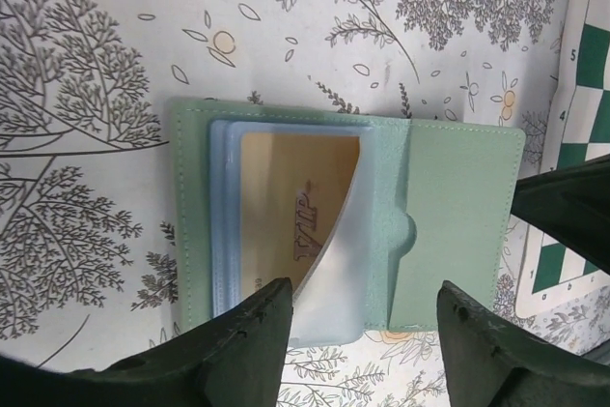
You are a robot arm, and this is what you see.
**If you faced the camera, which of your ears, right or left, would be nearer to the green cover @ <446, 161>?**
left

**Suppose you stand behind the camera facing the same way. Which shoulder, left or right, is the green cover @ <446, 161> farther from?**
left

